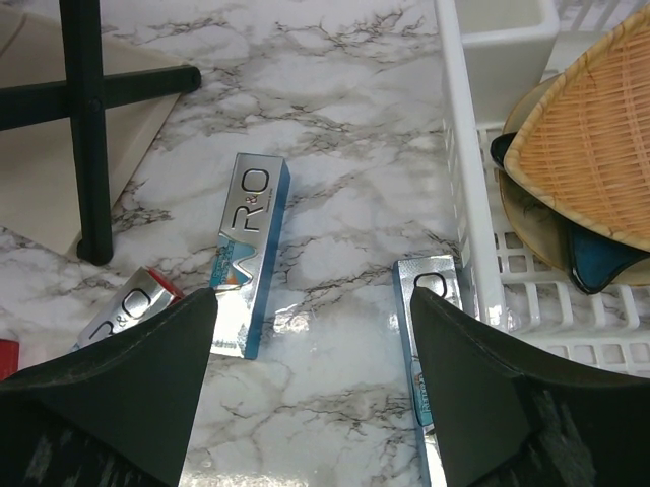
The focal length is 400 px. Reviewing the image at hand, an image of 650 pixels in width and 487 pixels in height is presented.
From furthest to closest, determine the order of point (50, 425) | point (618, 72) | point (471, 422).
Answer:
point (618, 72), point (471, 422), point (50, 425)

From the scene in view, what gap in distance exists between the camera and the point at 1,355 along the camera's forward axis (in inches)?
14.56

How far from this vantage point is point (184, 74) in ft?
1.402

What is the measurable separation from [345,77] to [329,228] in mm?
177

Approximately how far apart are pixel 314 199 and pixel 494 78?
7.68 inches

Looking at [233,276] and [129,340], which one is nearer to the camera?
[129,340]

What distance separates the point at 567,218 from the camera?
298 mm

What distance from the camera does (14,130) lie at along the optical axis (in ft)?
1.423

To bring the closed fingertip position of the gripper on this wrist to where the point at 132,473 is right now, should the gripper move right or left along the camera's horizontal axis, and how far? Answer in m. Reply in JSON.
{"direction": "left", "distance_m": 0.036}

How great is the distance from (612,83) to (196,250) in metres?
0.396

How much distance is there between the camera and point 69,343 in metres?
0.388

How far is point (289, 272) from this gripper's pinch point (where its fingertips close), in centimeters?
23.7

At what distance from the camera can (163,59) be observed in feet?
1.554

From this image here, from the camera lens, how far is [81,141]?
0.328 meters

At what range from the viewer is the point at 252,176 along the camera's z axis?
37.2cm

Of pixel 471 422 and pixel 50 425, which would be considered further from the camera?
pixel 471 422

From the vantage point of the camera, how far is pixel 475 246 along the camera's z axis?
0.207 m

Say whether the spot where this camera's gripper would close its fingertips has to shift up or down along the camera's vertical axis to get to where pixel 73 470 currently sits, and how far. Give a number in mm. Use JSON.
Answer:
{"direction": "down", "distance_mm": 19}

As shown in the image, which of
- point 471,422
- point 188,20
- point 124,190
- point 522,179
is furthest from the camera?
point 188,20

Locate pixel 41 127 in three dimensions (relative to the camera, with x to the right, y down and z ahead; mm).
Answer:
(-314, -130, 432)

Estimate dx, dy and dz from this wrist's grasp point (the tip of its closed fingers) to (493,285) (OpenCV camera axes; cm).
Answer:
(8.9, 0.0, 5.0)

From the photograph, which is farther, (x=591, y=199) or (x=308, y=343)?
(x=308, y=343)

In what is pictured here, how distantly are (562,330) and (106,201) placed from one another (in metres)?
0.422

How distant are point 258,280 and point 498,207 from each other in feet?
0.747

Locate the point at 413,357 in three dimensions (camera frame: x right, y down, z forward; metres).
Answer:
(0.068, 0.088, 0.313)

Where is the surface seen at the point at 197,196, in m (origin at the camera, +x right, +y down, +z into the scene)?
(-0.137, -0.052, 0.418)

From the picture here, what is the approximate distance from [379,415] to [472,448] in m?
0.272
